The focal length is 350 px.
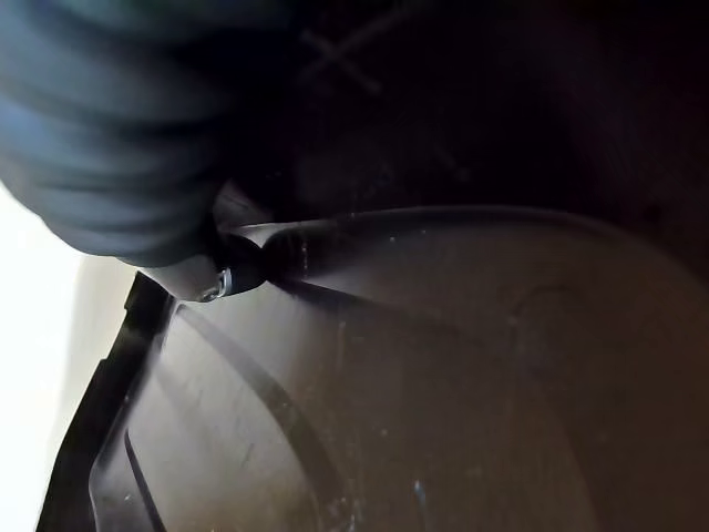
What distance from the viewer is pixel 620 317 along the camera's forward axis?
6.7cm

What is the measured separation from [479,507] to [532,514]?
0.42 inches

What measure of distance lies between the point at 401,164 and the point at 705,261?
62mm

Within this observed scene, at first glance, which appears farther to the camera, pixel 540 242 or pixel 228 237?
pixel 228 237

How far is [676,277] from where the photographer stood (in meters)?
0.063

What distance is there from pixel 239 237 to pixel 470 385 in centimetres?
8.0

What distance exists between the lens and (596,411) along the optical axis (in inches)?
2.68

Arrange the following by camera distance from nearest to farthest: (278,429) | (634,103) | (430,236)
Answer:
(634,103), (430,236), (278,429)

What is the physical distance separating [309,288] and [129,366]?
0.580ft

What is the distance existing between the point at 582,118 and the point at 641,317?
0.040 m

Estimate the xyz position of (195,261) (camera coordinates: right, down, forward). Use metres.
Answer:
(-0.039, -0.006, 0.097)

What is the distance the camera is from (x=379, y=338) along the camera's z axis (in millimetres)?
101

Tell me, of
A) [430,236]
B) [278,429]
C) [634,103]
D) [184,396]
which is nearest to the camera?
[634,103]

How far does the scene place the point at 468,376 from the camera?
0.276 ft

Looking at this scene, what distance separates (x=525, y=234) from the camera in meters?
0.080

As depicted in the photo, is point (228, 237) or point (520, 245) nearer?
point (520, 245)

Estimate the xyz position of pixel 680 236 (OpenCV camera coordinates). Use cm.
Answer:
(6.2, -0.8, 6.3)

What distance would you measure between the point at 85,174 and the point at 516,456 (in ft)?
0.328

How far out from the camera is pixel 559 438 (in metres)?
0.071

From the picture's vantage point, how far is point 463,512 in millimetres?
80

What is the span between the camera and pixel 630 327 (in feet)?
0.217

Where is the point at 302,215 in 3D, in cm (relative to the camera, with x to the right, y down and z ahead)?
(-1.1, -2.2, 11.5)

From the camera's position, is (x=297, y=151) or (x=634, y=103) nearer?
(x=634, y=103)
